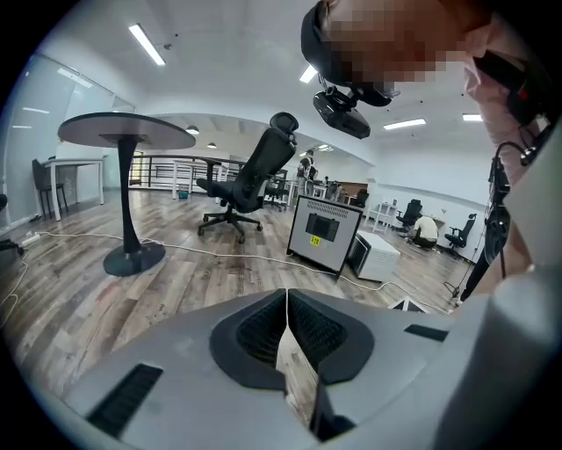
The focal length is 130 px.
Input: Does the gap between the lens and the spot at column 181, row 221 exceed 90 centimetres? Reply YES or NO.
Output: YES.
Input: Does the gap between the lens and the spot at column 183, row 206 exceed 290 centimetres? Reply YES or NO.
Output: NO.
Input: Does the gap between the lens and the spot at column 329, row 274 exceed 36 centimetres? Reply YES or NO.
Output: YES.
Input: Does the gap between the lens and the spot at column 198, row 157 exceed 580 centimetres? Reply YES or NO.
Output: NO.
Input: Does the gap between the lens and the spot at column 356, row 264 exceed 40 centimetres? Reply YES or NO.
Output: YES.
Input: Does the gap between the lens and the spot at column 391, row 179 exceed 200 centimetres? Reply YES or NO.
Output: YES.
